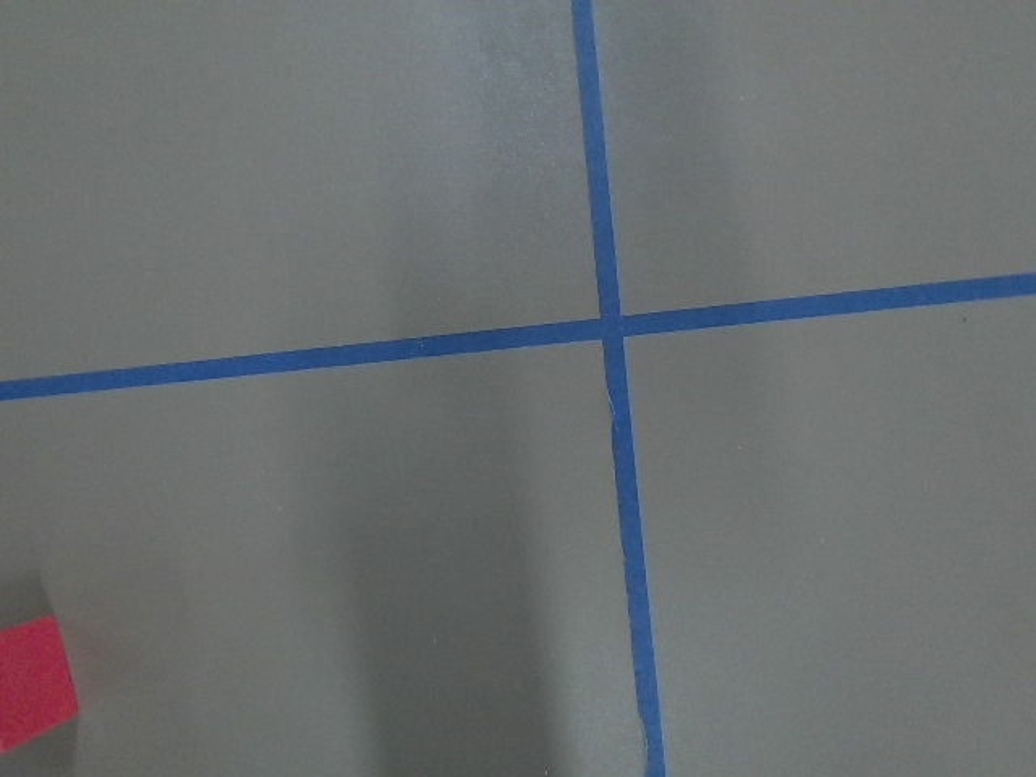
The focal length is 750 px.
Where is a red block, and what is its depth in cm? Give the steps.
Position in the image: (38, 695)
Opposite edges: (38, 619), (38, 734)
Span in pixels = 734 - 619 = 115 px
True span ≈ 5.3 cm
Depth = focal length × true span / span in pixels = 750 × 5.3 / 115 = 34.6 cm
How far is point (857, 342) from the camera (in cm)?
35.1
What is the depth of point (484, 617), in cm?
36.0
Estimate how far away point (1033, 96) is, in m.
0.350
